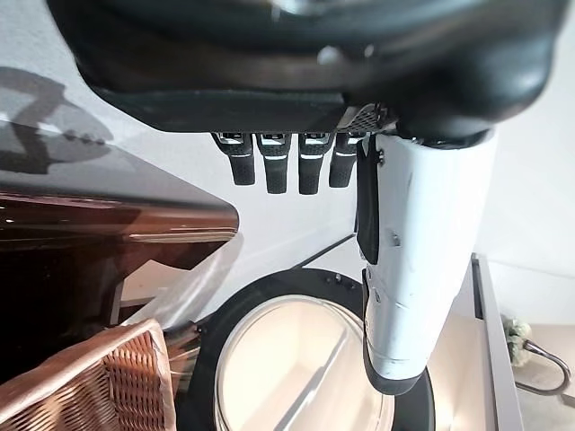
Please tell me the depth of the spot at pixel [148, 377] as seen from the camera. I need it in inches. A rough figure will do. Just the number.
12

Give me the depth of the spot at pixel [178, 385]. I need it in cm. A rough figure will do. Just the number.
46

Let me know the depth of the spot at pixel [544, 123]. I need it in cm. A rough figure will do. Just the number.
115

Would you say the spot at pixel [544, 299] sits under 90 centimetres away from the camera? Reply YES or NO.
NO

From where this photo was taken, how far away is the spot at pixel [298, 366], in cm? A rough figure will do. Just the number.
57

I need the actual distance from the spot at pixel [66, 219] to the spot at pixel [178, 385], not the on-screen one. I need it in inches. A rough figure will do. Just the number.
14

